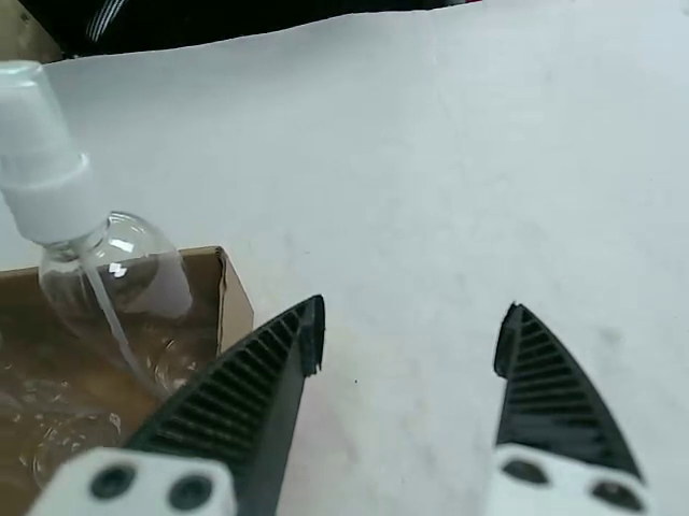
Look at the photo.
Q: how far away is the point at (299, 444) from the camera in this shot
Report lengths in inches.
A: 8.1 inches
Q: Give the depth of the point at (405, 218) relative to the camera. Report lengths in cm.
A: 27.3 centimetres
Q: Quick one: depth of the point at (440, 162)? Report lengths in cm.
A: 29.7 centimetres
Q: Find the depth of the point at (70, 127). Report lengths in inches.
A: 14.2 inches
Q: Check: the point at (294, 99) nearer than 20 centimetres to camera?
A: No
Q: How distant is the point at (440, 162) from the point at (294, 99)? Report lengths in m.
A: 0.125 metres
